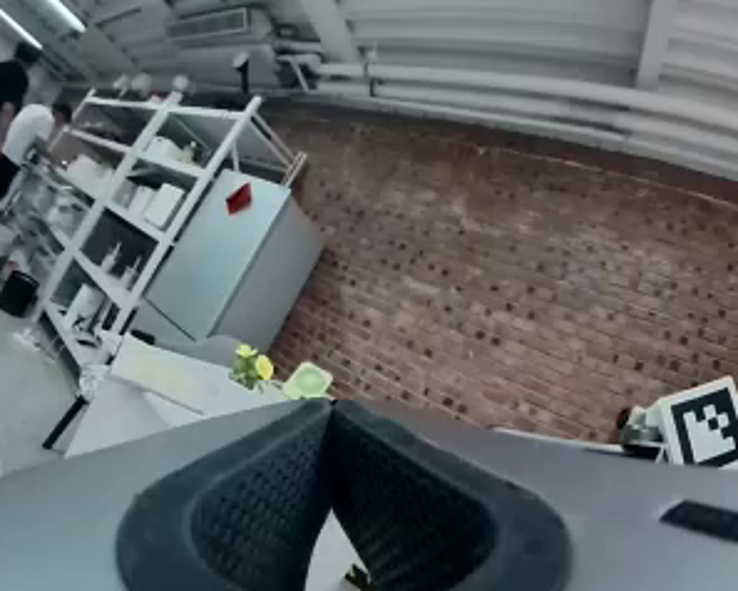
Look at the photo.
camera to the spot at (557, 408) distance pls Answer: 1.696 m.
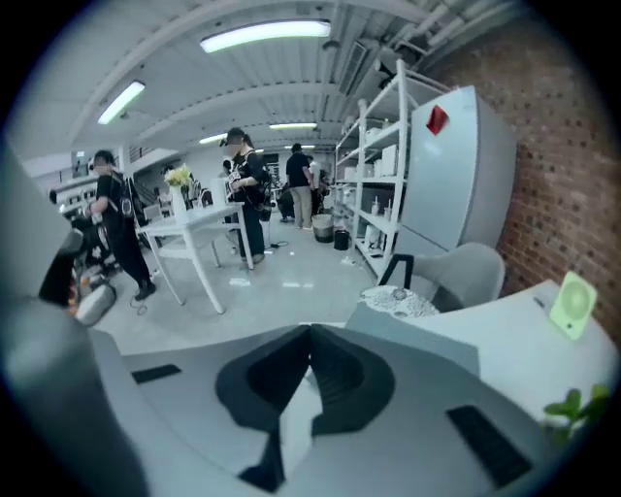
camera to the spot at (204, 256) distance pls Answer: 2.001 m.
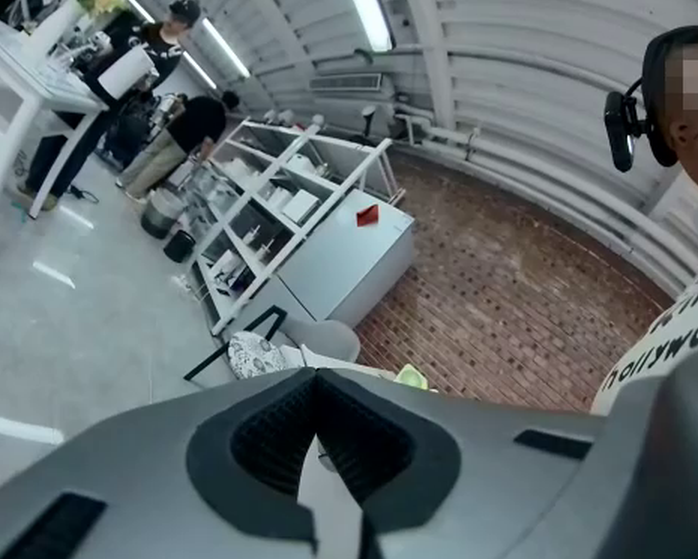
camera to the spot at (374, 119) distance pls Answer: 2.230 m.
